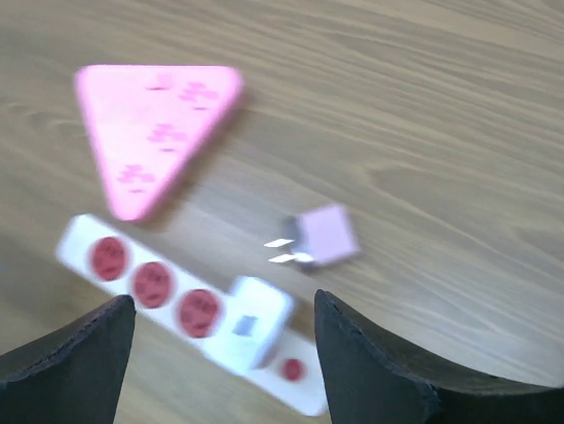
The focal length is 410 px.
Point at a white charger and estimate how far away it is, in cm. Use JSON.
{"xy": [259, 309], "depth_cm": 29.8}
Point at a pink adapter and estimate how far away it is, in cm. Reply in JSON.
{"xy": [321, 239], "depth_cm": 29.7}
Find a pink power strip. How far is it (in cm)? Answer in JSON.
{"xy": [151, 115], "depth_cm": 32.6}
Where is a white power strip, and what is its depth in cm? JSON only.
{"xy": [175, 298], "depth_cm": 31.8}
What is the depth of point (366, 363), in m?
0.088
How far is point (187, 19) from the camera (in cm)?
37.8
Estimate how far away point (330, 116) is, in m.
0.334
